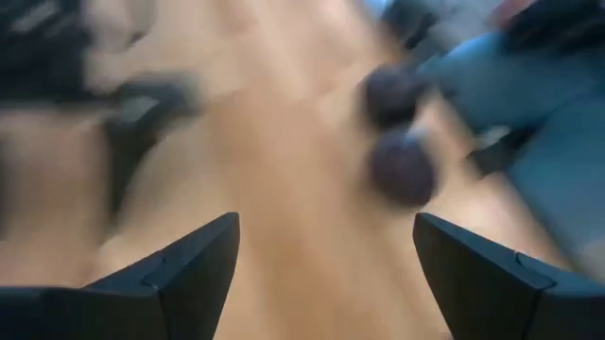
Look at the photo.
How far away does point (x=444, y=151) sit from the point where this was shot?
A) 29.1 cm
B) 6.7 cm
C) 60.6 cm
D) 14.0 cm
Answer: A) 29.1 cm
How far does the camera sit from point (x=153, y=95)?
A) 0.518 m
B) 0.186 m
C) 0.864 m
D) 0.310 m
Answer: B) 0.186 m
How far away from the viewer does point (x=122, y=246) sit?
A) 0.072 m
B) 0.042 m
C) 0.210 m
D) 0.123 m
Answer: C) 0.210 m
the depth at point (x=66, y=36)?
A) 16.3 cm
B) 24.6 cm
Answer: A) 16.3 cm
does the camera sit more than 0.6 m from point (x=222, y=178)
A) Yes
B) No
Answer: B) No
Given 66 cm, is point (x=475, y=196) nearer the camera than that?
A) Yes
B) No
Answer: A) Yes
